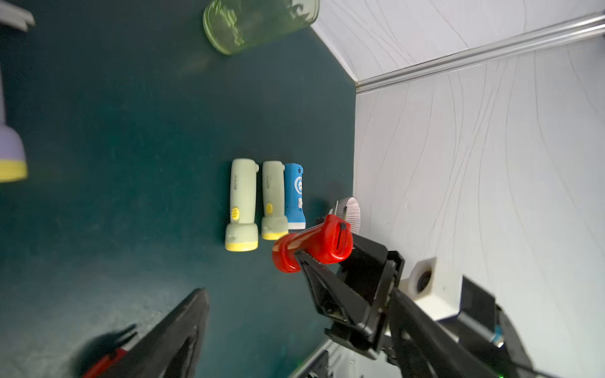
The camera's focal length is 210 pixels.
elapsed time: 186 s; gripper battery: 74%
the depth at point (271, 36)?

10.2 inches

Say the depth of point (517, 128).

20.6 inches

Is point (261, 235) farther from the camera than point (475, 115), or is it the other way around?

point (475, 115)

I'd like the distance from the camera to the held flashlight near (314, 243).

7.9 inches

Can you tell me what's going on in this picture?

A black robotic gripper is holding a red flashlight above a dark green surface where more flashlights and a greenish clear container are lying, next to a white patterned wall.

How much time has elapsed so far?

The elapsed time is 186 s.

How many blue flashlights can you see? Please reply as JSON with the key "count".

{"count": 1}

